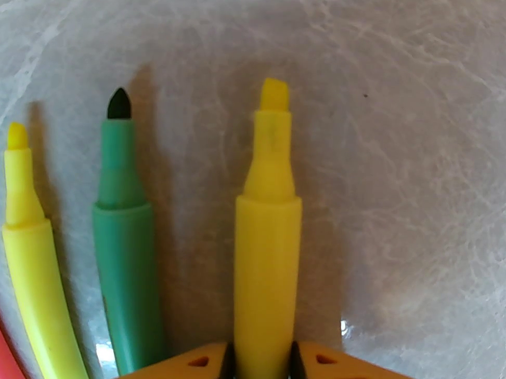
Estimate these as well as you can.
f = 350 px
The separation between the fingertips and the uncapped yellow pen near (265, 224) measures 42mm.
